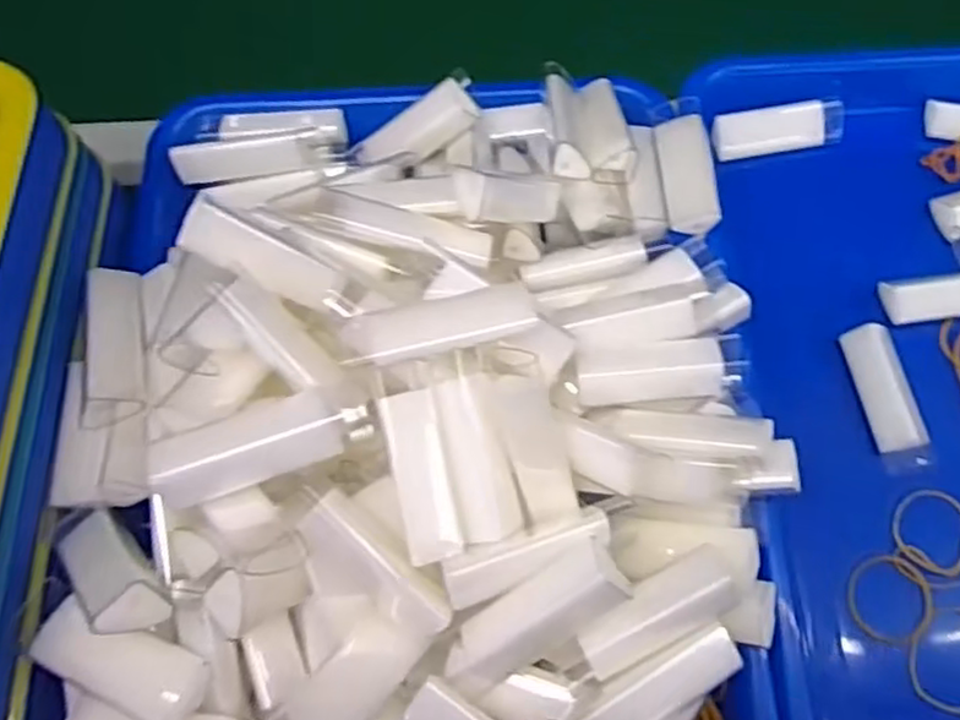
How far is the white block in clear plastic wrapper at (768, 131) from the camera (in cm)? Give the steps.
Opposite edges: (711, 139), (841, 119)
Physical span ≈ 6.6 cm
Apparent span = √((841 − 711)² + (139 − 119)²) = 132 px
Focal length ≈ 800 px
Depth = focal length × physical span / apparent span = 800 × 6.6 / 132 = 40.0 cm
